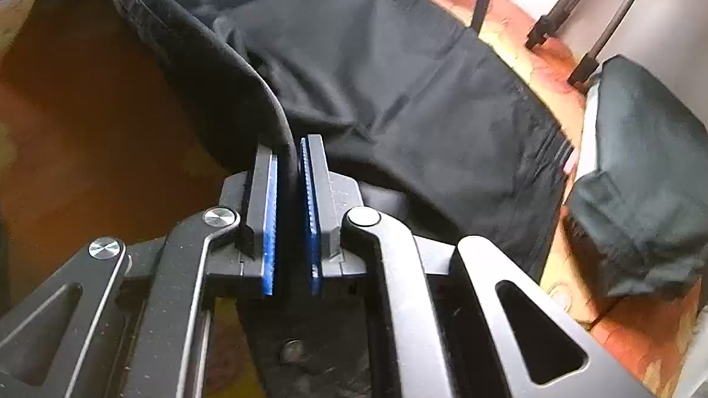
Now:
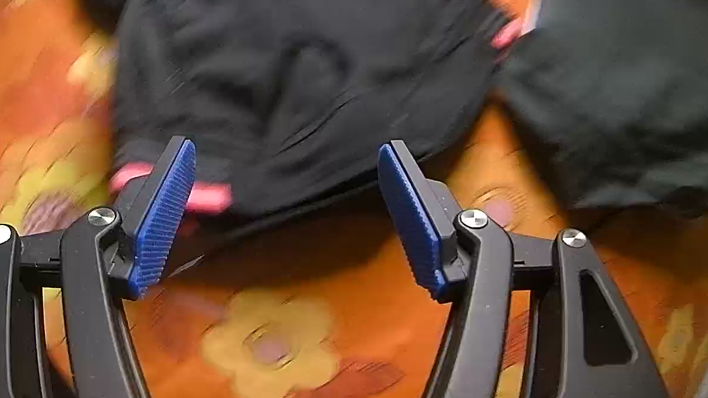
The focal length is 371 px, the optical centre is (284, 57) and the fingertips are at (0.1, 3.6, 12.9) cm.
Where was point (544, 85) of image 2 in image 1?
[603, 213]
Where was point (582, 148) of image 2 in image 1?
[618, 256]
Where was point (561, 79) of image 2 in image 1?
[614, 208]
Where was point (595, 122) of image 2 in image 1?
[629, 239]
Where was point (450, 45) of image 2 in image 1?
[536, 170]
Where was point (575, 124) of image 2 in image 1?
[618, 240]
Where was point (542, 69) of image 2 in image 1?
[603, 201]
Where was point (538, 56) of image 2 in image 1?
[601, 191]
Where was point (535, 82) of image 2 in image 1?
[597, 211]
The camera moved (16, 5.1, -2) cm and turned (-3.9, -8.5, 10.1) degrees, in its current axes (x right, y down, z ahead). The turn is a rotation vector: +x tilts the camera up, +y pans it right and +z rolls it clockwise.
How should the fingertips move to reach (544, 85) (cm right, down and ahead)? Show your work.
Same point in image 1: (603, 213)
Lens distortion: too large to triangulate
Depth ≈ 18.7 cm
Right of the camera ≈ 16.1 cm
Down from the camera ≈ 1.7 cm
From the fingertips = (right, down, depth) − fingertips = (16.1, 1.7, 18.7) − (0.1, 3.6, 12.9) = (16.0, -1.9, 5.8) cm
Between the fingers? no
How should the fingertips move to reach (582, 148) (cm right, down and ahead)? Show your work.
Same point in image 1: (618, 256)
Lens distortion: too large to triangulate
Depth ≈ 16.3 cm
Right of the camera ≈ 17.8 cm
Down from the camera ≈ 5.4 cm
From the fingertips = (right, down, depth) − fingertips = (17.8, 5.4, 16.3) − (0.1, 3.6, 12.9) = (17.7, 1.8, 3.4) cm
Between the fingers? no
